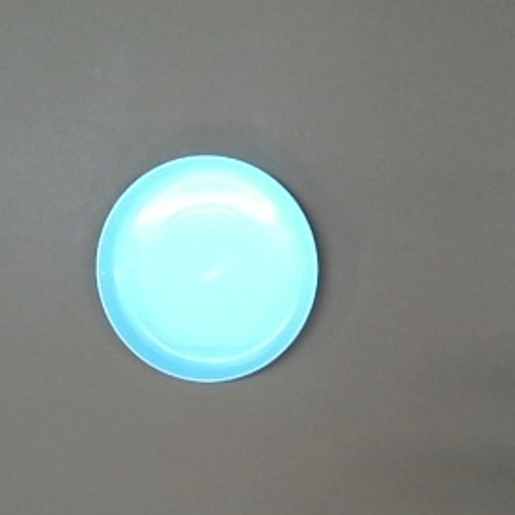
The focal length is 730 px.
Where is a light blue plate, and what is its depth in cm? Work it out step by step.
Pixel: (208, 252)
Edge pixels: (208, 155), (208, 381)
Apparent span = 381 - 155 = 226 px
Actual span: about 18.6 cm
Distance = focal length * actual span / apparent span = 730 * 18.6 / 226 = 60.1 cm
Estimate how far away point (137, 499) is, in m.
0.65
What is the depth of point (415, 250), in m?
0.59
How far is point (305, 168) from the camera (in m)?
0.59
